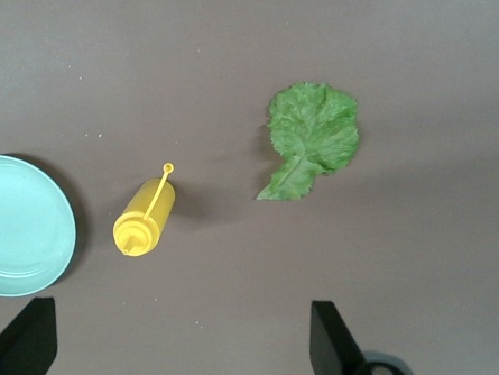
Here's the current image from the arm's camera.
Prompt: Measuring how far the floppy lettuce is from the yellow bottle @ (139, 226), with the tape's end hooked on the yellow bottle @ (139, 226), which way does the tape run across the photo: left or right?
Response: right

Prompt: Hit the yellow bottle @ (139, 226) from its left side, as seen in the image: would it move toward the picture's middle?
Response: yes

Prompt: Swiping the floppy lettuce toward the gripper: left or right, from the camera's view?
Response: left

